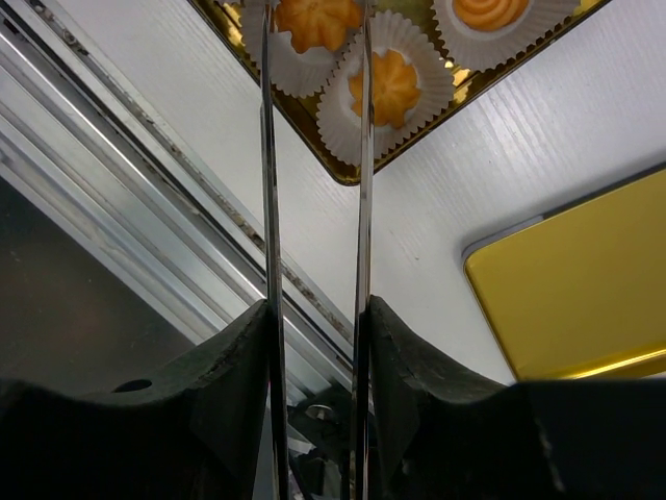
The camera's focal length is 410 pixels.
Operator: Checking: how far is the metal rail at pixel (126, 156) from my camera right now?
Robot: 292 millimeters
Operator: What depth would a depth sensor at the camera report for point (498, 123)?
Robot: 255 millimeters
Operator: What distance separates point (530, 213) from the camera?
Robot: 283 millimeters
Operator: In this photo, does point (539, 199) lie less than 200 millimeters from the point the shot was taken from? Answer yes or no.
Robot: no
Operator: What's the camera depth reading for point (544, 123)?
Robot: 253 millimeters
